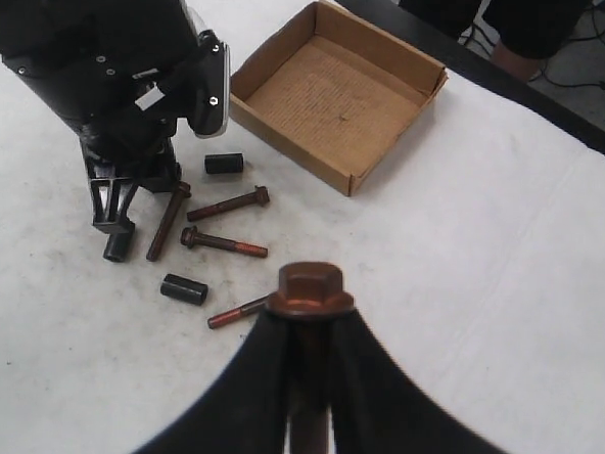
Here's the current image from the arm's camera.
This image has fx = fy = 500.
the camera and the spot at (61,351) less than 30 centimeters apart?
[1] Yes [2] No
[2]
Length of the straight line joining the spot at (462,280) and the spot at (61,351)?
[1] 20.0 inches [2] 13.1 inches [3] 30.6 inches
[2]
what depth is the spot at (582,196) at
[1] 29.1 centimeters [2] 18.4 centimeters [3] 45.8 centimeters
[3]
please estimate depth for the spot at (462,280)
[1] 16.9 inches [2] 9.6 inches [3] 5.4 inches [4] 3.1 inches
[1]
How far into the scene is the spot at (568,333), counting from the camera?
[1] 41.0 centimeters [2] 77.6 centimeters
[1]
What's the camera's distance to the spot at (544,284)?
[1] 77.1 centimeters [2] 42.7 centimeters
[2]
